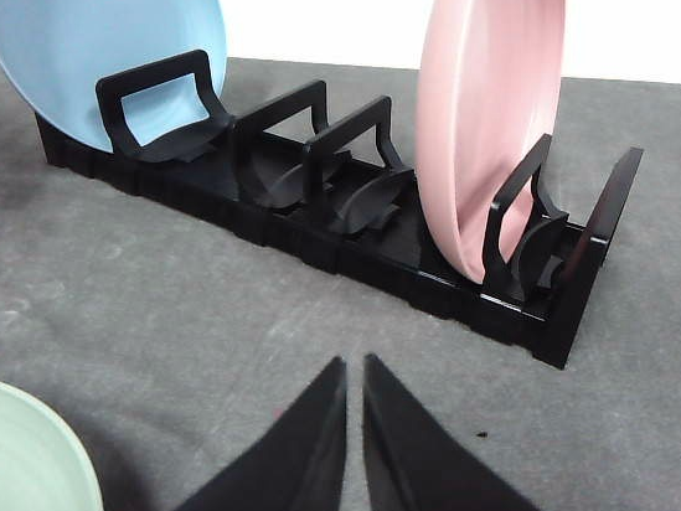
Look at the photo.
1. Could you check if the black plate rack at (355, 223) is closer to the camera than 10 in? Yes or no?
no
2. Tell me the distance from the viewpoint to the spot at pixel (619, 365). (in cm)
approx. 28.9 cm
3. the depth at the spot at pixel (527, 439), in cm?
approx. 24.9 cm
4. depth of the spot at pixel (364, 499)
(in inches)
approx. 8.8 in
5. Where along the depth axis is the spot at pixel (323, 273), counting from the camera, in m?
approx. 0.341 m
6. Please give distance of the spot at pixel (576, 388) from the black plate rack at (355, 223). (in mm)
approx. 156 mm
